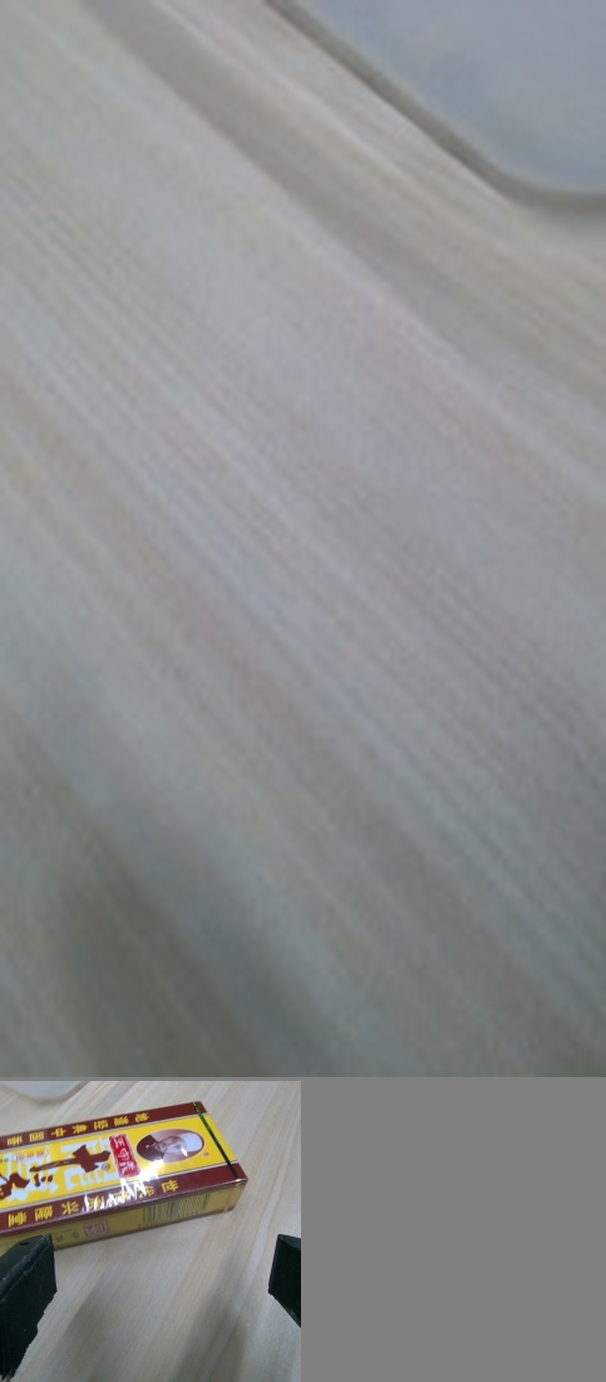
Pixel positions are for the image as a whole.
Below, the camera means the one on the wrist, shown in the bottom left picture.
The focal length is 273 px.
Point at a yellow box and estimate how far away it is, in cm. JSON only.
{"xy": [105, 1175], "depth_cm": 12.2}
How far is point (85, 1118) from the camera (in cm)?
17.9
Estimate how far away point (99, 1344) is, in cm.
11.2
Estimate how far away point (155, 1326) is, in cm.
11.6
